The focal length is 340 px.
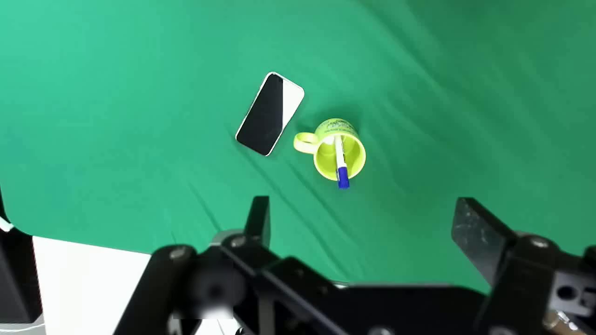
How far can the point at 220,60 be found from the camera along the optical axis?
599 millimetres

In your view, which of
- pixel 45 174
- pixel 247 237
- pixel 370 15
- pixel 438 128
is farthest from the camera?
pixel 45 174

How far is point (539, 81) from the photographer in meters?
0.609

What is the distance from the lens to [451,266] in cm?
77.9

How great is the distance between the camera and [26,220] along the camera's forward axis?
2.428 feet

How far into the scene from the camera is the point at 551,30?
1.888 ft

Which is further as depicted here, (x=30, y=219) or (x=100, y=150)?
(x=30, y=219)

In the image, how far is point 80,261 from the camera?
0.786 metres

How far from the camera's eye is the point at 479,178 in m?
0.688

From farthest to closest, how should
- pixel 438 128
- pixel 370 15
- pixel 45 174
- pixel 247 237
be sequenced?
pixel 45 174 > pixel 438 128 > pixel 370 15 > pixel 247 237

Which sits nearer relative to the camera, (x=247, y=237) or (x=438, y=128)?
(x=247, y=237)

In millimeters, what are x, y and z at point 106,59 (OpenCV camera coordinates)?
(-340, -194, 601)

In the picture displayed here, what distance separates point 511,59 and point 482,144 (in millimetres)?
157

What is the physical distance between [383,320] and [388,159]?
2.040 feet

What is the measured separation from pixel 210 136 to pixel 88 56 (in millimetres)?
248

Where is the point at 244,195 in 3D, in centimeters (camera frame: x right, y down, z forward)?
(-11.4, 5.4, 70.7)

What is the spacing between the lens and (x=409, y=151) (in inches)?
26.19

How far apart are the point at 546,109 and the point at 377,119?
0.309 meters

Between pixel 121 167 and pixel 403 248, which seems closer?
pixel 121 167

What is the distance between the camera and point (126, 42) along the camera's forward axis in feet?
1.937

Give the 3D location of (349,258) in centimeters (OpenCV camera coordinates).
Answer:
(11.2, 20.3, 77.2)

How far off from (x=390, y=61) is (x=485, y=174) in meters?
0.304

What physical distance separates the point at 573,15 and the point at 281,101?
50.5 centimetres
